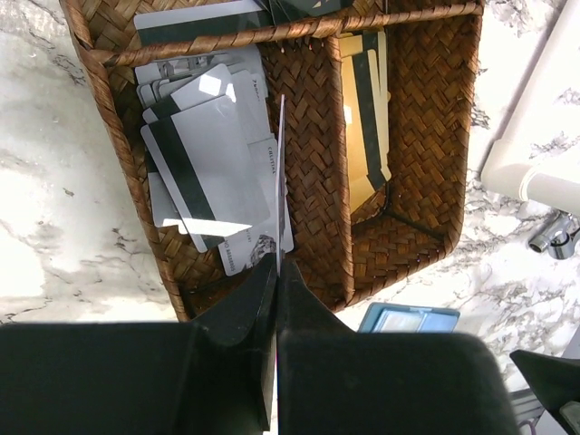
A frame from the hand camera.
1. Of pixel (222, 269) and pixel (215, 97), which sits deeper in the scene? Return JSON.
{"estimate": "pixel (222, 269)"}
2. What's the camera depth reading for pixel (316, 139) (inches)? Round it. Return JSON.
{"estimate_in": 7}
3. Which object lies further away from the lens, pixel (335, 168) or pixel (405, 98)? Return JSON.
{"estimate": "pixel (405, 98)"}
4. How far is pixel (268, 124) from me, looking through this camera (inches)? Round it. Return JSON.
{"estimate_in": 9}
